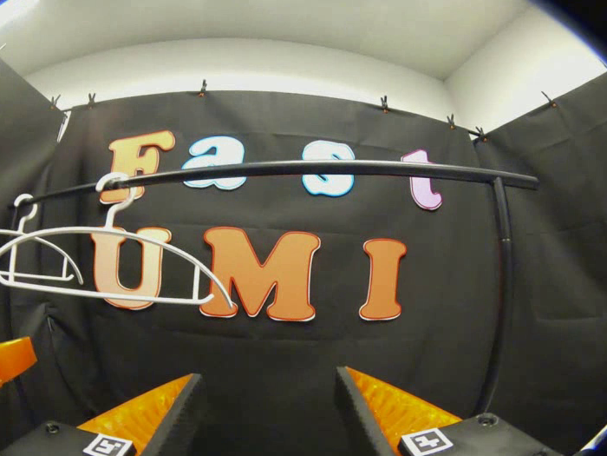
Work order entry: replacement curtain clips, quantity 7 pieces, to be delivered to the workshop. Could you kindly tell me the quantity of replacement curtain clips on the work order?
7 pieces
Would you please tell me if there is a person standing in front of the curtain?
No, nobody is there
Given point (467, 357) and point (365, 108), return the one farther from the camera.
Point (365, 108)
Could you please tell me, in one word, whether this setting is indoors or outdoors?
Indoors
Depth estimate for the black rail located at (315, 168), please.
Approximately 306 mm
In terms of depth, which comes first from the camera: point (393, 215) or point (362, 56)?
Point (393, 215)
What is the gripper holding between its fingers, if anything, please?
Nothing; it's empty
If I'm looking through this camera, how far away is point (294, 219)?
Approximately 933 mm
